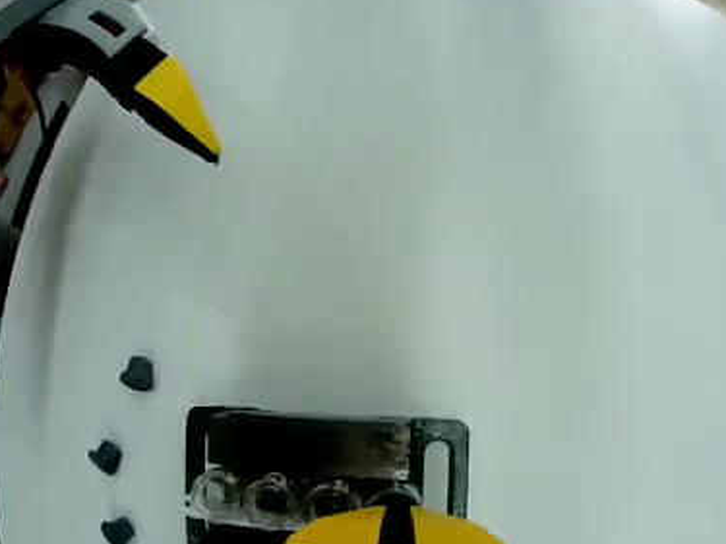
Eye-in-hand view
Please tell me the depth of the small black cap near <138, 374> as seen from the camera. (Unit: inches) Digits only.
7.3
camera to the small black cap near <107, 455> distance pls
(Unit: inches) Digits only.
6.9
